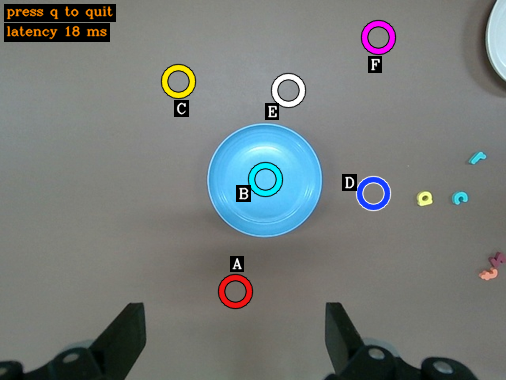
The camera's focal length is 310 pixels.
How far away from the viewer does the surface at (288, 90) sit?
0.526 m
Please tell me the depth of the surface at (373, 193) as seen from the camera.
0.557 m
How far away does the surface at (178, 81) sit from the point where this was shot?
0.522 m
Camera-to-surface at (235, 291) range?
0.587 m
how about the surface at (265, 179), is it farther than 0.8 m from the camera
No
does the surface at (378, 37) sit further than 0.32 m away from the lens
Yes
